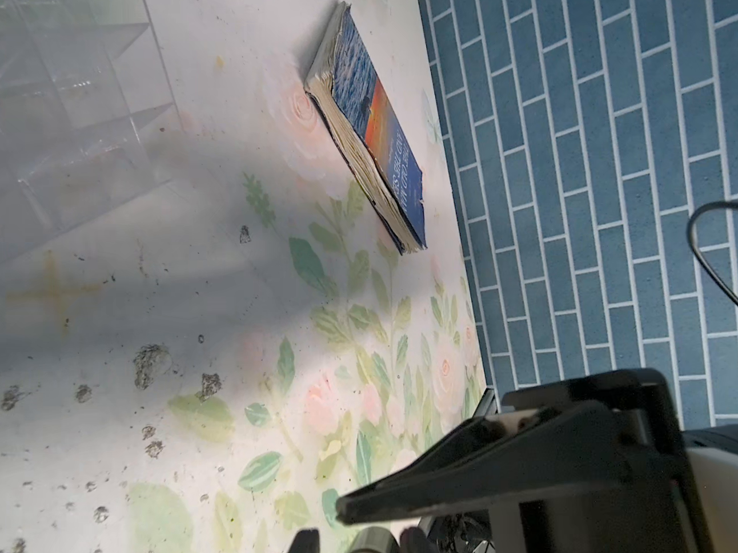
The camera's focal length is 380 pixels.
What depth would a depth sensor at the camera report for the point at <500, 255> (m)? Just the number.
0.742

Estimate, in the real 3D scene, the distance from the point at <327, 366> to the point at <263, 278>. [m] Just the number.
0.088

How much distance separates the camera from the point at <345, 338> (m)? Just the number.
0.330

